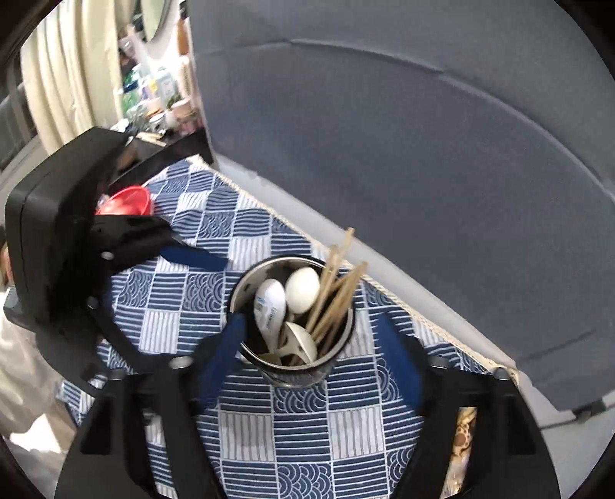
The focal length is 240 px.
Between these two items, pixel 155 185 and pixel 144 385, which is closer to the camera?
pixel 144 385

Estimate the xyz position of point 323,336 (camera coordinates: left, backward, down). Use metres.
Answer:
(-0.015, -0.198, 0.071)

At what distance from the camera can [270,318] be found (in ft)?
0.68

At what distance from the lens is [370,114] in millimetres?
241

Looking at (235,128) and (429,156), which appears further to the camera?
(235,128)

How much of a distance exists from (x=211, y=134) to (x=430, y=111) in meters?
0.60

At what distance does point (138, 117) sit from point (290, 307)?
930mm

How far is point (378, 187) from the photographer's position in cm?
31.0

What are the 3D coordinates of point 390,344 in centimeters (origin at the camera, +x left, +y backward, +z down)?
(-3.9, -9.9, 4.1)

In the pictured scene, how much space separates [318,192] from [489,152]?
0.972ft

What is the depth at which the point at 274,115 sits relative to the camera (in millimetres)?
358

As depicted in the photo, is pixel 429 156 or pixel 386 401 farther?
pixel 386 401

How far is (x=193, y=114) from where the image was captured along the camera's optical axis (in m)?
0.53

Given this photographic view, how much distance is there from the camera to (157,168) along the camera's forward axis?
0.54 meters

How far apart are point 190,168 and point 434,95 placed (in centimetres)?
58.2

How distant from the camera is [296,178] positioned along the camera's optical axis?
1.428ft

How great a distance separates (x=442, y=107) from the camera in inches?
6.85

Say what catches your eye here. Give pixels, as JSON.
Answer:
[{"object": "red basket", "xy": [127, 202]}]
